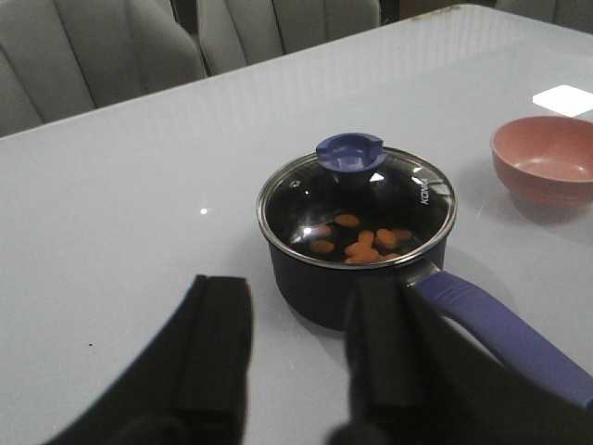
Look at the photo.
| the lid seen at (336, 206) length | 17.1 centimetres |
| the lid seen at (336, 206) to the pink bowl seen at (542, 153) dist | 29.6 centimetres |
